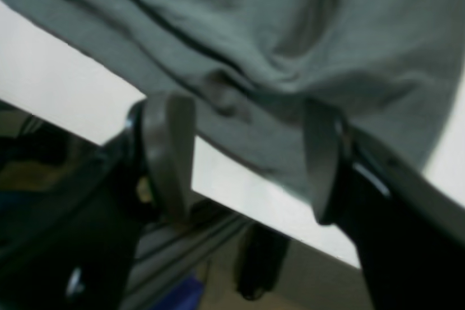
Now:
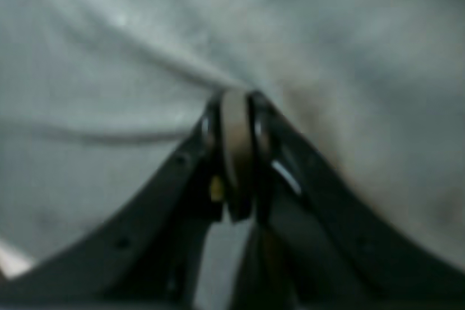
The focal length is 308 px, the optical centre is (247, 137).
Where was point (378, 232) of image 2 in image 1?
on the gripper
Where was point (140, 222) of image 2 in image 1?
on the gripper
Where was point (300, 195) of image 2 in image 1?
on the gripper
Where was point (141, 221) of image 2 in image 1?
on the gripper
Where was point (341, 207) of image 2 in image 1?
on the gripper
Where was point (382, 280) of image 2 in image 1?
on the gripper
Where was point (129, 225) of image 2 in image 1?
on the gripper
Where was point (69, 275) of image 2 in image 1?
on the gripper
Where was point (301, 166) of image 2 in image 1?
on the gripper
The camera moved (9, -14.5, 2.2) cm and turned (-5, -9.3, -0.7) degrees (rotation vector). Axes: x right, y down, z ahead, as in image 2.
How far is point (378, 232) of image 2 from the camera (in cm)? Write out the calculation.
In image 1: it moves with the camera, so can't triangulate
Depth by eye ≈ 6.0 cm
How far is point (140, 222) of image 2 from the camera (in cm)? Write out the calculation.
In image 1: it moves with the camera, so can't triangulate
Depth by eye ≈ 6.1 cm
